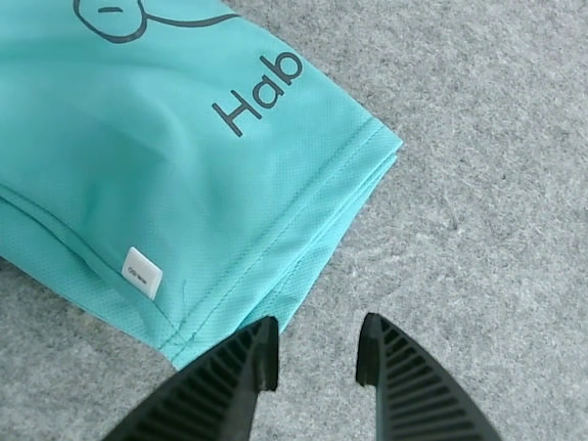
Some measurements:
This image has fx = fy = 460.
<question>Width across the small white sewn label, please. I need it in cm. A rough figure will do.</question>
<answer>1 cm.</answer>
